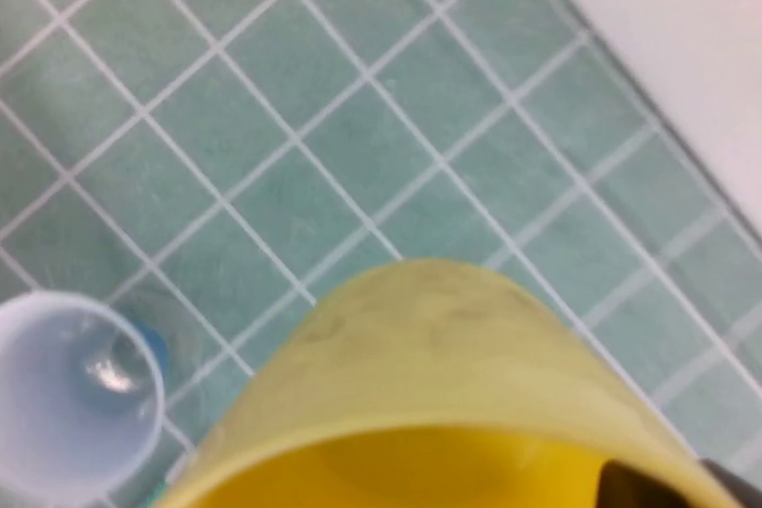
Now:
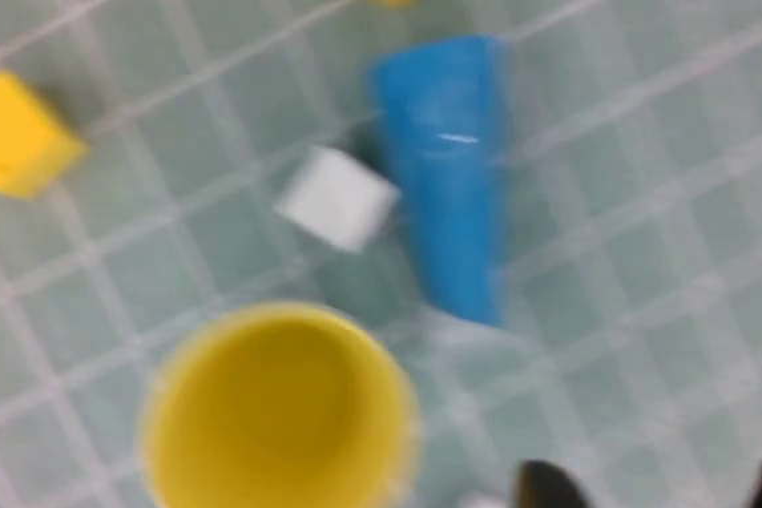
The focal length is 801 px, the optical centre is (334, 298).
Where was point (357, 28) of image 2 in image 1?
out of view
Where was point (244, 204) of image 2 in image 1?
out of view
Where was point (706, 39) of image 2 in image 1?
out of view
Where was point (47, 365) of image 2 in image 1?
out of view
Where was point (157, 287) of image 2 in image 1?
out of view
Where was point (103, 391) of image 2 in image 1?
out of view
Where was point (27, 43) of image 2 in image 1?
out of view
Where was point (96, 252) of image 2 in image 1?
out of view
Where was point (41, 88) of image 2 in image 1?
out of view
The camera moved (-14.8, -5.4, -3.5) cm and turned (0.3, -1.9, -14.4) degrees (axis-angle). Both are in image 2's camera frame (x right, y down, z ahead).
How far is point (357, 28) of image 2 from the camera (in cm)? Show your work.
Same point in image 1: out of view, so can't triangulate
Estimated depth ≈ 36.9 cm
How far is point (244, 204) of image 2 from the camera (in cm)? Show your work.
Same point in image 1: out of view, so can't triangulate
Estimated depth ≈ 37.4 cm
